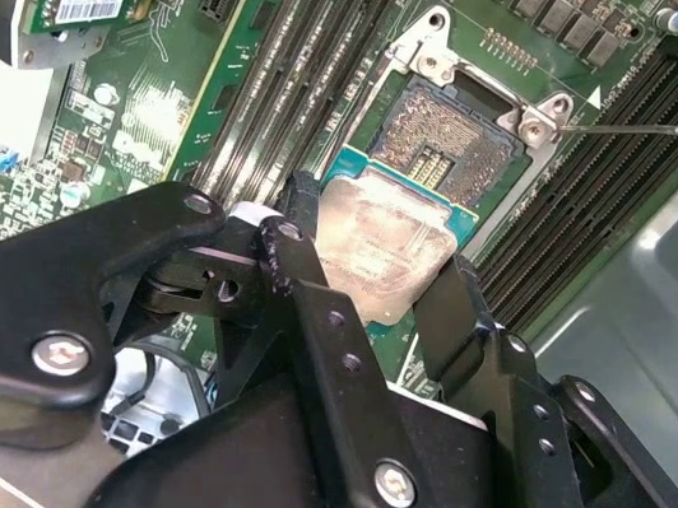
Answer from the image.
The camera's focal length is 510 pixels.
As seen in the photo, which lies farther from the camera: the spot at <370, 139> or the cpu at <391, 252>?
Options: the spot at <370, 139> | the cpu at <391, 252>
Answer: the spot at <370, 139>
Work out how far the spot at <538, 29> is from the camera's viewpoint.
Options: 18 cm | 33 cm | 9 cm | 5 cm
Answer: 18 cm
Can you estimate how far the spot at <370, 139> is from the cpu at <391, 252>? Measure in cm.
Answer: 7 cm
